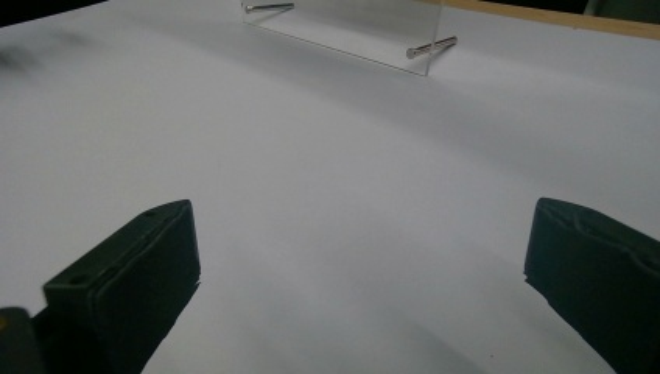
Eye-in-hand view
Would you say the spot at pixel (44, 112) or the spot at pixel (568, 144) is farther from the camera? The spot at pixel (44, 112) is the farther one.
Would you say the spot at pixel (444, 326) or the spot at pixel (151, 53) is farther from the camera? The spot at pixel (151, 53) is the farther one.
Would you say the spot at pixel (600, 141) or the spot at pixel (355, 21) is farther from the camera? The spot at pixel (355, 21) is the farther one.
Tell me how far into the scene the spot at pixel (218, 148) sits, measured from the camera. It's about 218 millimetres away.
The spot at pixel (44, 112) to the spot at pixel (600, 141), how far? That's roughly 401 millimetres.
Between the spot at pixel (151, 53) and the spot at pixel (218, 148), how far is it? I get 211 millimetres.
What's the spatial distance between the spot at pixel (444, 326) and the spot at pixel (355, 21)? Estimated: 320 millimetres.
